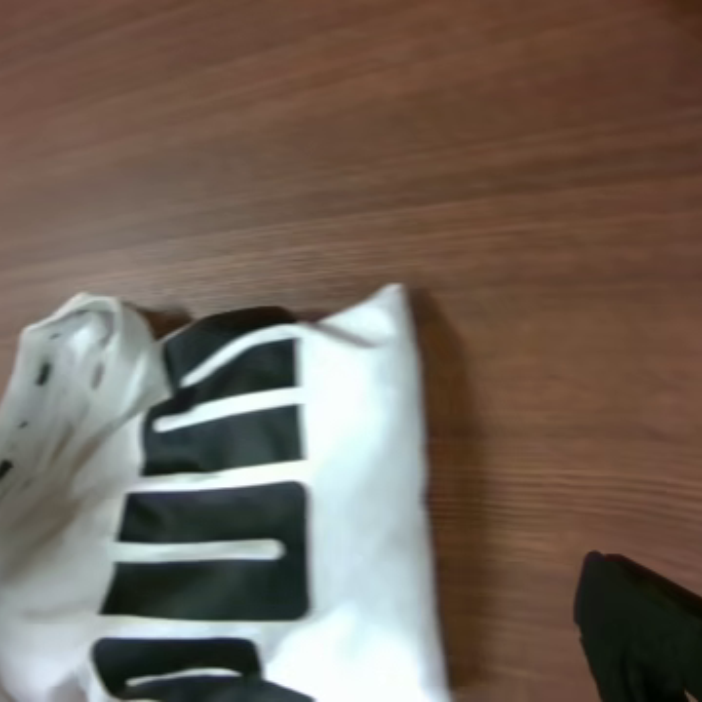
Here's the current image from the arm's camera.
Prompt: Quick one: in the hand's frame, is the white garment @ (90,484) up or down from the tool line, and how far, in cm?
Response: Down: 10.4 centimeters.

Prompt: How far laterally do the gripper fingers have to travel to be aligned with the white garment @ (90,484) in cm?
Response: Left: 9.0 centimeters.

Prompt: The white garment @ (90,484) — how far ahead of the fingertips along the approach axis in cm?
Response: 16.4 centimeters.

